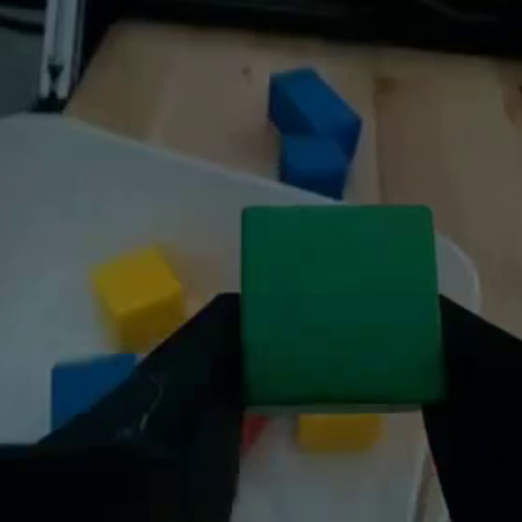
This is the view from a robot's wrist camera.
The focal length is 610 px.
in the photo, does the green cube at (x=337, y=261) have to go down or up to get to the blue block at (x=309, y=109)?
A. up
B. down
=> A
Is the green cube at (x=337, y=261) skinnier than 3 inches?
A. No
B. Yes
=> B
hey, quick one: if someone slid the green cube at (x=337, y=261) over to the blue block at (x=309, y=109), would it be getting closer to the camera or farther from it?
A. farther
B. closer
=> A
